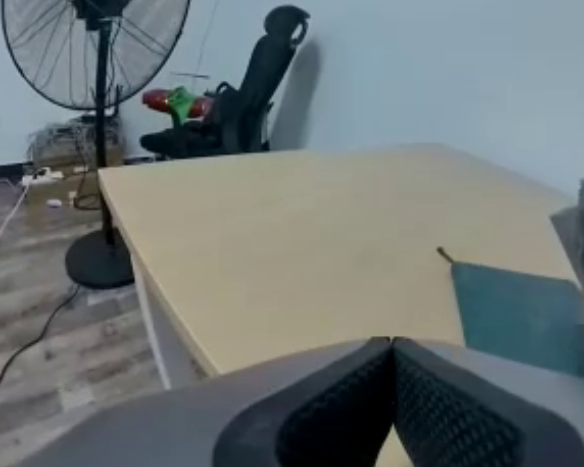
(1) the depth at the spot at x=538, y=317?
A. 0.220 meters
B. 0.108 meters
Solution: A.
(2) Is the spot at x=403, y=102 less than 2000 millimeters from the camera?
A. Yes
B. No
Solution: A.
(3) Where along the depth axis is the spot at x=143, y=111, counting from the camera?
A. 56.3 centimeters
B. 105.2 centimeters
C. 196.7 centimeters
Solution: C.
